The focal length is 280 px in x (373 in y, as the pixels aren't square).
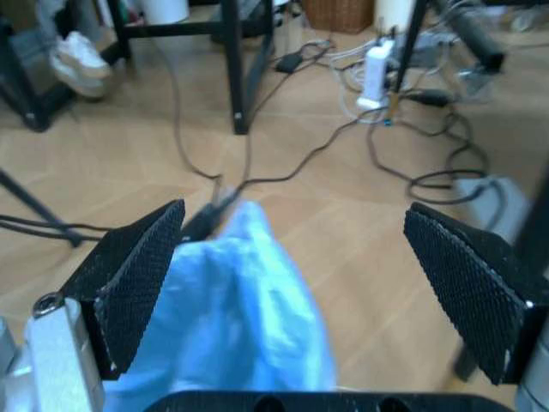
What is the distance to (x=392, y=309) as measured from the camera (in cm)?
56.6

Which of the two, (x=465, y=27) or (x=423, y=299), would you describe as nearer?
(x=423, y=299)

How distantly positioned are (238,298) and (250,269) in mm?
58

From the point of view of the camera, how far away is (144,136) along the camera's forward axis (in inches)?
42.35

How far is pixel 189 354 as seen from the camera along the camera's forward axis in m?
0.384

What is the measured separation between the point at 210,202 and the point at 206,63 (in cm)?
98.7

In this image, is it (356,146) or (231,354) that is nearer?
(231,354)

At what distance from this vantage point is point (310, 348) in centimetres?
24.8

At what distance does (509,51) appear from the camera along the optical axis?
1.379 meters

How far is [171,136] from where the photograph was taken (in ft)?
3.464

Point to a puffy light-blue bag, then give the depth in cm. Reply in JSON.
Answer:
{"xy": [232, 318], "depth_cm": 37.9}

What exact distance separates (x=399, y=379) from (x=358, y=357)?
7.0cm

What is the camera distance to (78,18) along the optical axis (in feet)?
3.574

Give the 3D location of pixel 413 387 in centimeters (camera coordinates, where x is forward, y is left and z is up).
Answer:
(47.9, -24.4, -23.3)

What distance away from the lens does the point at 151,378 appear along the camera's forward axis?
0.370 meters

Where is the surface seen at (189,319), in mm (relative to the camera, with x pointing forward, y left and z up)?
(373, 113, -112)

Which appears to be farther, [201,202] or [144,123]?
[144,123]

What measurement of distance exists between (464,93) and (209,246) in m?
1.174
